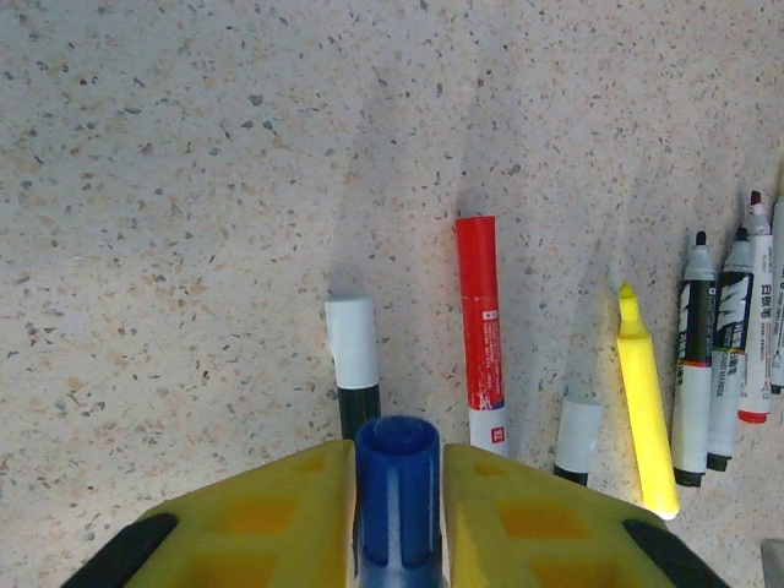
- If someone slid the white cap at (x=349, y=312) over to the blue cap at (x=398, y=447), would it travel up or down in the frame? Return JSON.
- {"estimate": "down"}
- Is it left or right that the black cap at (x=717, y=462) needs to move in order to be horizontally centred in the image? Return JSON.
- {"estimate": "left"}
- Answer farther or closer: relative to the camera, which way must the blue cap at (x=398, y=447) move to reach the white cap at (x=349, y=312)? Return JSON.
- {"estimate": "farther"}
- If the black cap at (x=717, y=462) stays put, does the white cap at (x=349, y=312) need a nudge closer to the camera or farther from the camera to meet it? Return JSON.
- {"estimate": "farther"}
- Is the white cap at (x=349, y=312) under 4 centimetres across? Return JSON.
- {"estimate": true}
